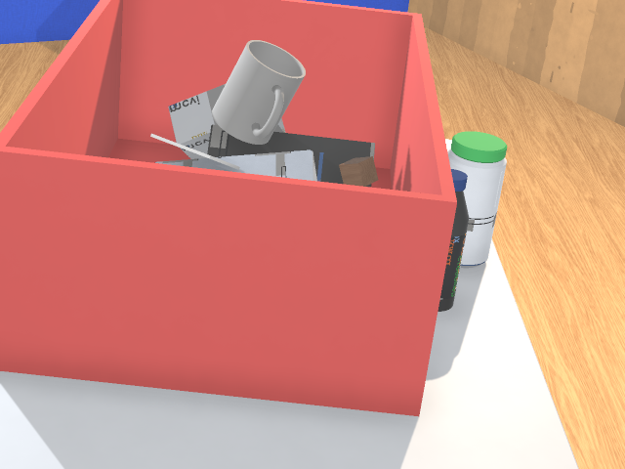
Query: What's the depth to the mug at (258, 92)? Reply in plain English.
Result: The z-distance from the camera to the mug at (258, 92) is 135.0 centimeters.
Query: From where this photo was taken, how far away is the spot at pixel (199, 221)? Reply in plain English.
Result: The range from the camera to the spot at pixel (199, 221) is 102.1 centimeters.
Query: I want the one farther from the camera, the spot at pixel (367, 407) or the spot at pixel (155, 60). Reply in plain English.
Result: Comparing how far the spot at pixel (367, 407) and the spot at pixel (155, 60) are from the camera, the farther is the spot at pixel (155, 60).
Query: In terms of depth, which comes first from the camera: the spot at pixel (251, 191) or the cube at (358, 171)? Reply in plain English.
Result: Of the spot at pixel (251, 191) and the cube at (358, 171), the shallower in depth is the spot at pixel (251, 191).
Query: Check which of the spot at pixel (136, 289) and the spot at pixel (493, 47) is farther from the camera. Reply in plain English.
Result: As for the spot at pixel (136, 289) and the spot at pixel (493, 47), the farther away is the spot at pixel (493, 47).
